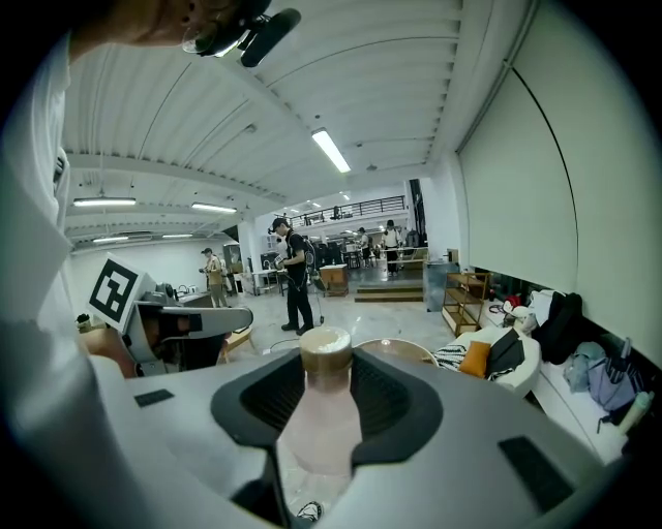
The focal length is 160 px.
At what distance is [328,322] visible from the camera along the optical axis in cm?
245.2

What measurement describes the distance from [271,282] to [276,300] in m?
1.117

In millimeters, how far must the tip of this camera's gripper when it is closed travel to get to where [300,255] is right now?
1853

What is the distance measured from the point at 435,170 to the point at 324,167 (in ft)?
7.278

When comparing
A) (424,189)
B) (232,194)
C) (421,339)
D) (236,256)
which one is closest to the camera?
(421,339)

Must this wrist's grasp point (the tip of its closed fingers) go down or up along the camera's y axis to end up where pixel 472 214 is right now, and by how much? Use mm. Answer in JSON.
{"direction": "up", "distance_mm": 857}

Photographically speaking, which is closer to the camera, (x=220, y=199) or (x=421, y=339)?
(x=421, y=339)

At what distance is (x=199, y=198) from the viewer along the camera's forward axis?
9.334 feet

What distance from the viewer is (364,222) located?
16.555 feet

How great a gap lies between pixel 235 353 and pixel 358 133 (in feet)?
11.433

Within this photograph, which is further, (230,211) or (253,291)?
(253,291)

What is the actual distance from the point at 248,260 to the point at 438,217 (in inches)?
216.55

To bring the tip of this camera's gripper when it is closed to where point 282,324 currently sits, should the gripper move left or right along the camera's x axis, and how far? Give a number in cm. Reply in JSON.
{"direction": "left", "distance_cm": 81.8}

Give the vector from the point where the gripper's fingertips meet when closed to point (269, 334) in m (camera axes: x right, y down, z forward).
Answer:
(-0.948, 0.933, 2.122)

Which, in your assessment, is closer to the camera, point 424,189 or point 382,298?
point 382,298

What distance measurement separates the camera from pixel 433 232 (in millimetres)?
3317

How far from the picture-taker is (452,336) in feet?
5.034

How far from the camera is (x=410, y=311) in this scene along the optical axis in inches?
96.39

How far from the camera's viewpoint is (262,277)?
192.96 inches

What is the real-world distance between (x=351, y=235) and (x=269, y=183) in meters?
3.025

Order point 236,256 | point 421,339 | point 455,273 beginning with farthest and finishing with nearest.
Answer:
1. point 236,256
2. point 455,273
3. point 421,339

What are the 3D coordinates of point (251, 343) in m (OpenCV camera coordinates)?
(-0.851, 0.784, 1.486)

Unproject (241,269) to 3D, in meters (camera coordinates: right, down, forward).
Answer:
(-3.158, -0.042, 5.072)

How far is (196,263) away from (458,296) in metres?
6.786

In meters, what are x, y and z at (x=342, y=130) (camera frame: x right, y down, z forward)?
(0.160, -1.962, 1.768)

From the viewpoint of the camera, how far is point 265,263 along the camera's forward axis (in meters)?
4.844

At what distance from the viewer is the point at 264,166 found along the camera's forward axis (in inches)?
94.69
